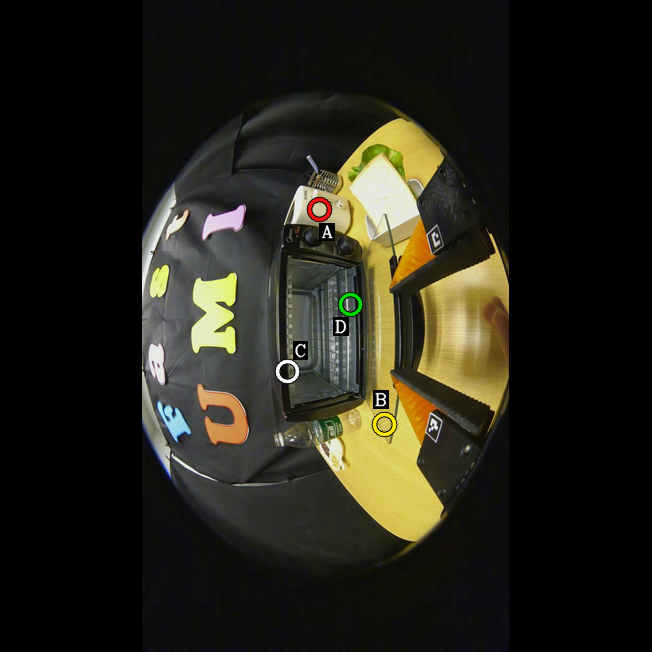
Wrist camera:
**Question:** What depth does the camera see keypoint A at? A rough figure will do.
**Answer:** 11 inches.

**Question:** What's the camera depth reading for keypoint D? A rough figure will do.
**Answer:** 11 inches.

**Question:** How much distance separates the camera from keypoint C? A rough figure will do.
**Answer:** 9 inches.

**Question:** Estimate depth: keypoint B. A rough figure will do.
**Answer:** 10 inches.

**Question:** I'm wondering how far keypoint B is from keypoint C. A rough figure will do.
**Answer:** 9 inches.

